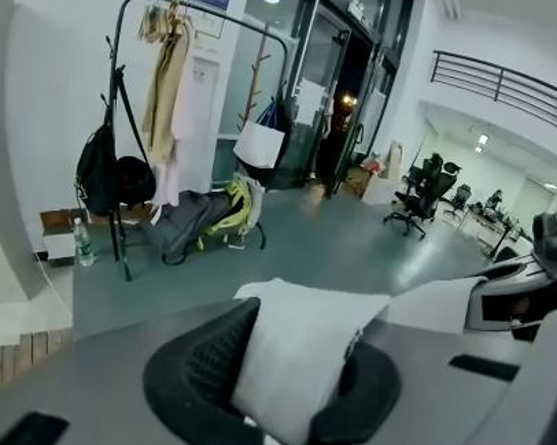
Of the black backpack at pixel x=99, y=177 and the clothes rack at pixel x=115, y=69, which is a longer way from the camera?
The black backpack is further away.
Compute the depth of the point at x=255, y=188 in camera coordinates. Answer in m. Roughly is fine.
That's 1.54 m.
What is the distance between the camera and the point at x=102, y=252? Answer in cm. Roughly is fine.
Roughly 117 cm from the viewpoint.
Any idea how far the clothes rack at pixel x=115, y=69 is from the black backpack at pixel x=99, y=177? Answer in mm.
roughly 568 mm
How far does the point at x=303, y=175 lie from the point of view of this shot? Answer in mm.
It's about 3269 mm away.
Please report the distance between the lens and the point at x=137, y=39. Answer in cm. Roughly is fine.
It's 84 cm away.
